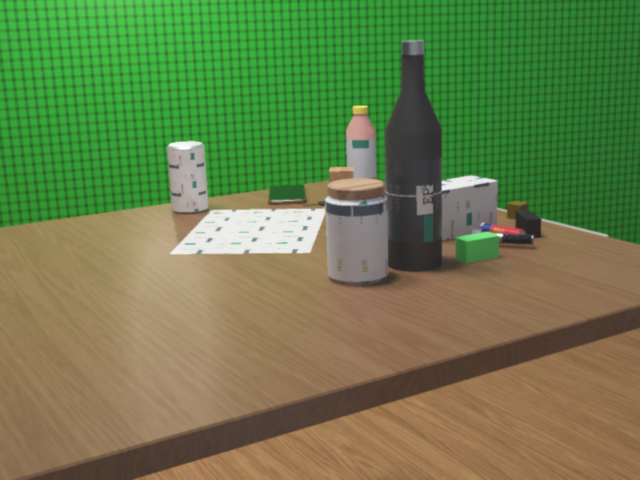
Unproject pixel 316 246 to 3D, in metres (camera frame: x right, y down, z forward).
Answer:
(-0.005, 0.010, 1.325)

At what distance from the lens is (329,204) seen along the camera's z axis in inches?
44.10

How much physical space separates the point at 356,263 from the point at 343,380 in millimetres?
299

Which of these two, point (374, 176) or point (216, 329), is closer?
point (216, 329)

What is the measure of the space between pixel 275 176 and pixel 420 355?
3.00 meters

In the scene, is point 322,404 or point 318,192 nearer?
point 322,404

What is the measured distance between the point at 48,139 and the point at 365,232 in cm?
273.8

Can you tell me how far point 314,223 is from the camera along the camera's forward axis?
57.84 inches

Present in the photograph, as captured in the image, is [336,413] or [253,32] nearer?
[336,413]

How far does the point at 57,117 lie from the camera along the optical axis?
3548 mm

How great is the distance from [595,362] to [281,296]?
225.5 cm

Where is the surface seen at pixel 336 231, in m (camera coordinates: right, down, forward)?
(0.021, -0.011, 1.119)

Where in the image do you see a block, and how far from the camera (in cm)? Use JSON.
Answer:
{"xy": [528, 222], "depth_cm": 132.1}

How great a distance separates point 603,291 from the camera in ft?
3.52

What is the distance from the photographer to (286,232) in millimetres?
1415

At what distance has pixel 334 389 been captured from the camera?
82.0 cm

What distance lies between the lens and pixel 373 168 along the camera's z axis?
5.817 ft

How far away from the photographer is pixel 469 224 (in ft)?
4.44
